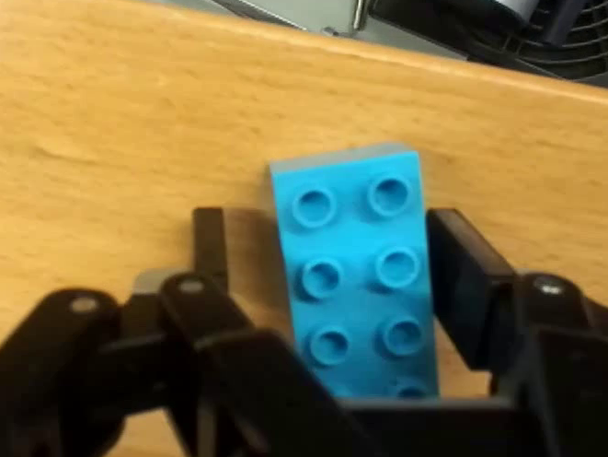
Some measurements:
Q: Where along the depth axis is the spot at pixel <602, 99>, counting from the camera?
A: Maybe 181 mm.
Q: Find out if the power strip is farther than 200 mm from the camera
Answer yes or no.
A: I don't see any power strip in this image.
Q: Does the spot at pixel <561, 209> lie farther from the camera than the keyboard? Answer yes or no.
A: I can't answer that: there isn't a keyboard in the photo.
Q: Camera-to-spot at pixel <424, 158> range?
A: The camera is 180 mm from the spot at pixel <424, 158>.
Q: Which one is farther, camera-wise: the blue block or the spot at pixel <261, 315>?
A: The spot at pixel <261, 315> is more distant.
